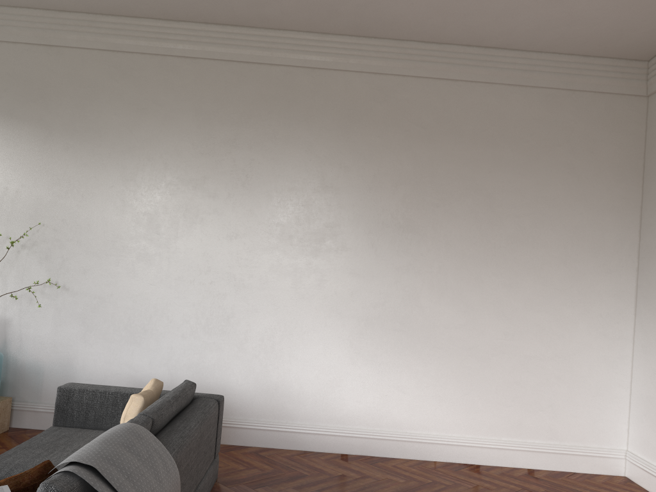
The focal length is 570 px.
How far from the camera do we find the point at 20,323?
5.38m

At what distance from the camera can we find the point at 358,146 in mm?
5489

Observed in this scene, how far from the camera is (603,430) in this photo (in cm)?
540

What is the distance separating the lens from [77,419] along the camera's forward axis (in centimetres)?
426

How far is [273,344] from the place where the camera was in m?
5.40

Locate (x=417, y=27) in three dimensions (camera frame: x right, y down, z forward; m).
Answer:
(0.82, -2.12, 5.23)

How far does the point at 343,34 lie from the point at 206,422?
3.81 meters

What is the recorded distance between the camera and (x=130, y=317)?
540cm

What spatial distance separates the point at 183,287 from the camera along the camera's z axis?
213 inches

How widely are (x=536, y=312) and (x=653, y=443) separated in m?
1.47

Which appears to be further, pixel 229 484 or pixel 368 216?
pixel 368 216

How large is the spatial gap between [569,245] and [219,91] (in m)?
3.69

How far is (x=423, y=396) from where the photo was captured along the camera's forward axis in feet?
17.7

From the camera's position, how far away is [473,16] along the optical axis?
4.94 metres

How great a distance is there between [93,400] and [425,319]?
2969 mm

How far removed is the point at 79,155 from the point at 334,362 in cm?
316

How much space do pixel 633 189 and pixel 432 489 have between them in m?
3.42

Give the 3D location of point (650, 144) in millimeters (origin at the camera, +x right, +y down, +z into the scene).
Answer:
(3084, -1090, 5431)

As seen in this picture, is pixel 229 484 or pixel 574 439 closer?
pixel 229 484

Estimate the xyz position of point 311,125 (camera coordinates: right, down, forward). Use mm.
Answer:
(-164, -1281, 5491)

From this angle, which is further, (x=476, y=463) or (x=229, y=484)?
(x=476, y=463)
